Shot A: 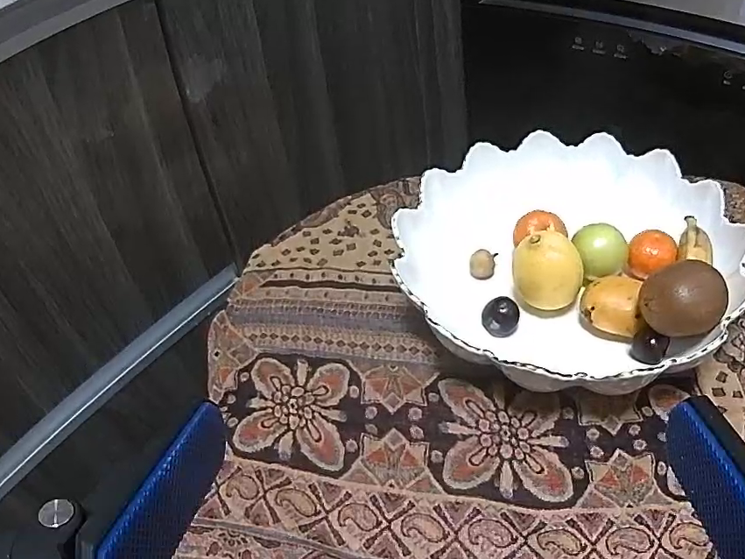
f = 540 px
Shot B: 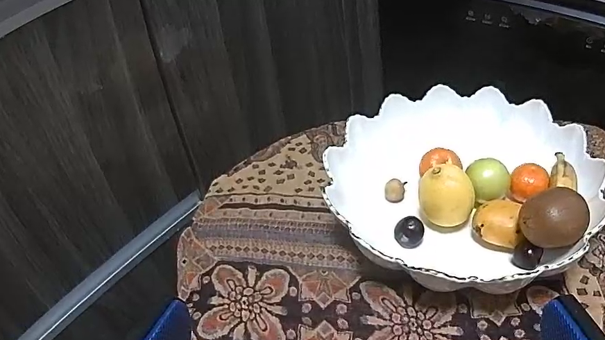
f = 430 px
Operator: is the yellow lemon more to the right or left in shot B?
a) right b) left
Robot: a) right
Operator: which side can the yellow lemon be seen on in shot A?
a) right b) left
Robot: a) right
